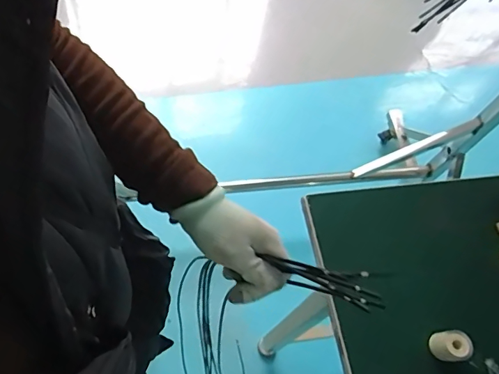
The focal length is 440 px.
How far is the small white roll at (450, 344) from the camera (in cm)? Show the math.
Edges: (428, 346), (473, 346)
Real size ≈ 5.5 cm
Apparent size = 473 - 428 = 45 px
Depth = focal length · real size / apparent size = 440 · 5.5 / 45 = 53.8 cm
